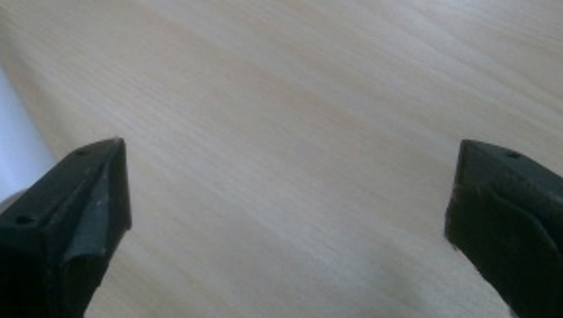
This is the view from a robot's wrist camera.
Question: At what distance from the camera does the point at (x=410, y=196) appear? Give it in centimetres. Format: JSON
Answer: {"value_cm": 14.3}

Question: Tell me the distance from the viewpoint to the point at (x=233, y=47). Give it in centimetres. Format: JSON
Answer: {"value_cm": 16.9}

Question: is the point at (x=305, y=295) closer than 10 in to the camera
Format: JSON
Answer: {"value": true}

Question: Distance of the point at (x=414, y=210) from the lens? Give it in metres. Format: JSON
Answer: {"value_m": 0.141}

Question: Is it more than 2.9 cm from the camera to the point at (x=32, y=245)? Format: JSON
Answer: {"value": true}

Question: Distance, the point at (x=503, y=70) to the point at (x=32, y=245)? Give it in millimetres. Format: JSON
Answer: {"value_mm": 168}

